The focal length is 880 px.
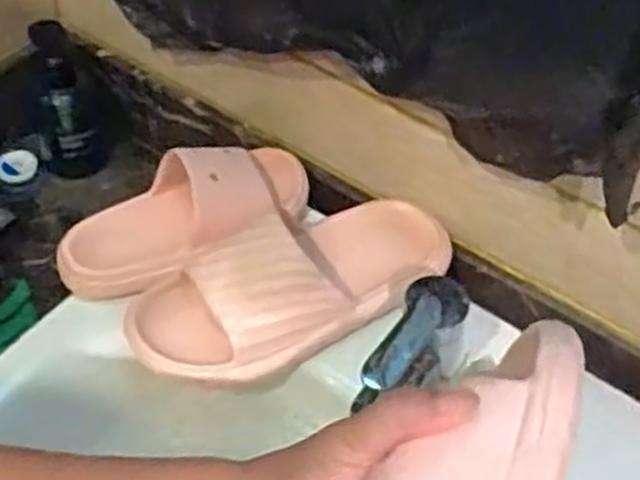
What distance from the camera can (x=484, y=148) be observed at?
61.4 cm

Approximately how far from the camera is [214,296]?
67.2 centimetres

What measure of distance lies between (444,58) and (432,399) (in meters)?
0.295

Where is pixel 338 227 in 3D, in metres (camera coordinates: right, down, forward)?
(0.016, -0.011, 0.759)

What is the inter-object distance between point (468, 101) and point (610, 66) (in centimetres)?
10.5

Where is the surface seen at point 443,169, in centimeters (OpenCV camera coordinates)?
(10.6, -6.0, 74.9)

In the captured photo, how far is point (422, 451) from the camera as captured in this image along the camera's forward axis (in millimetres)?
380

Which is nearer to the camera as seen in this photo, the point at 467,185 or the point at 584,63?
the point at 584,63

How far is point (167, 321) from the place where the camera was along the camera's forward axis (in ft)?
2.268

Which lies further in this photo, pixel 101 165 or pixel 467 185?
pixel 101 165

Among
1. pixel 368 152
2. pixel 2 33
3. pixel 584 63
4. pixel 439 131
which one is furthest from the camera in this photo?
pixel 2 33

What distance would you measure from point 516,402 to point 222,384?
336mm

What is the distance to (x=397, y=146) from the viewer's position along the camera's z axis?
76.4 centimetres

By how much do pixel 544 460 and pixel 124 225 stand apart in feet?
1.513

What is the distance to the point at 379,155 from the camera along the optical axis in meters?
0.790

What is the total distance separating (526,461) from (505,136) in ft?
0.918

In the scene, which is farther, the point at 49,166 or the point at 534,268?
the point at 49,166

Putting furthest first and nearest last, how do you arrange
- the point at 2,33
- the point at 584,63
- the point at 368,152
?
the point at 2,33, the point at 368,152, the point at 584,63

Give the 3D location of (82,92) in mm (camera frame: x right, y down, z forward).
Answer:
(-240, -149, 908)

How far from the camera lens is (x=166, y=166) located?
0.758 metres

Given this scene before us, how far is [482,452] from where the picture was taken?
1.235ft

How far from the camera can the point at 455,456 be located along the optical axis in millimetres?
378

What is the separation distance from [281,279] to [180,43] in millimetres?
254
